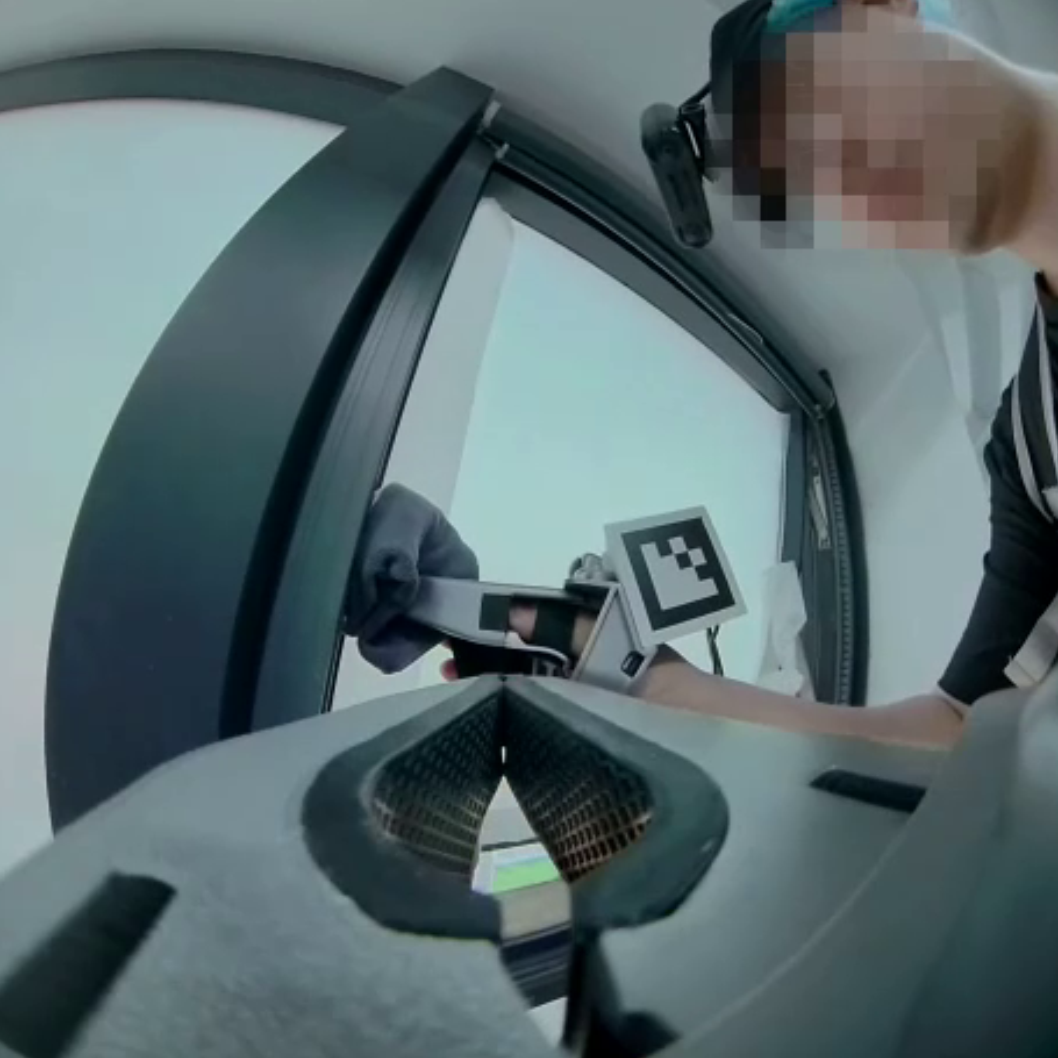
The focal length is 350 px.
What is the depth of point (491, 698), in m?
0.094
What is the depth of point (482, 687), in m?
0.097
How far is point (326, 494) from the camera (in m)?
0.158
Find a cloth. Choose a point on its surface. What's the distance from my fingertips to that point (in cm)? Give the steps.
Where the fingertips would meet: at (519, 667), depth ≈ 11.0 cm
Cloth: at (408, 540), depth ≈ 19.5 cm
Ahead = object depth - fingertip depth = 19.5 - 11.0 = 8.5 cm
Right of the fingertips ≈ -5.8 cm
Down from the fingertips ≈ -3.4 cm
Straight-line distance = √(ahead² + right² + down²) = √(8.5² + (-5.8)² + (-3.4)²) = 10.8 cm
